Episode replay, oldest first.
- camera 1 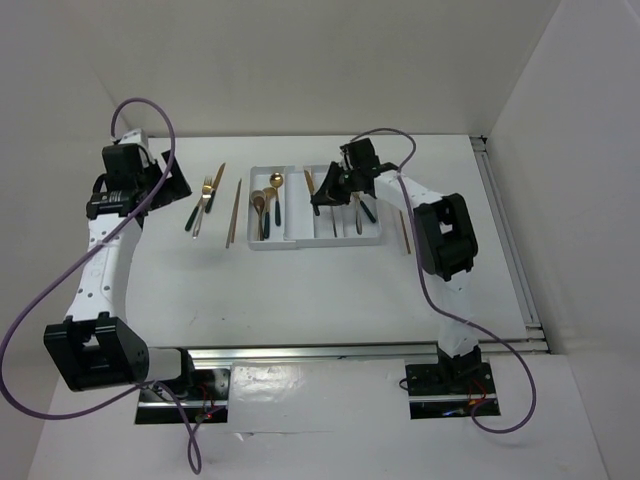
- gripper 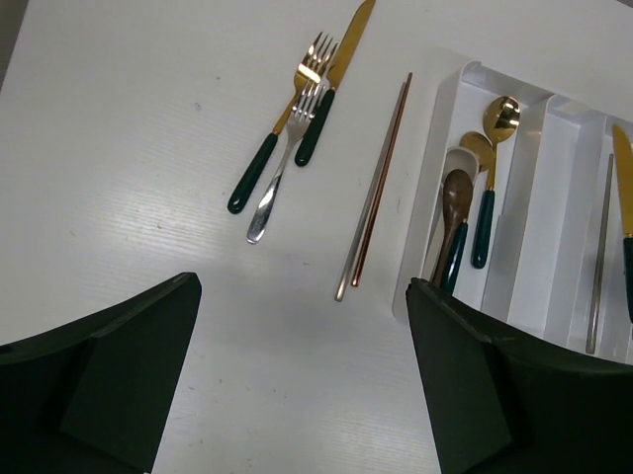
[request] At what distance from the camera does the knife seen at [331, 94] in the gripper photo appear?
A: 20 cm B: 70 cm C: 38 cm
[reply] C
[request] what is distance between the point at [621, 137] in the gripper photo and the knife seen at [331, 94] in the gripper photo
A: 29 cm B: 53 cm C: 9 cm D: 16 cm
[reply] A
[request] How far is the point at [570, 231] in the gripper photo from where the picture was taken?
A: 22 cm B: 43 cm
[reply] B
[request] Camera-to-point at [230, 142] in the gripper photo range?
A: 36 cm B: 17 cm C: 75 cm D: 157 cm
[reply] A
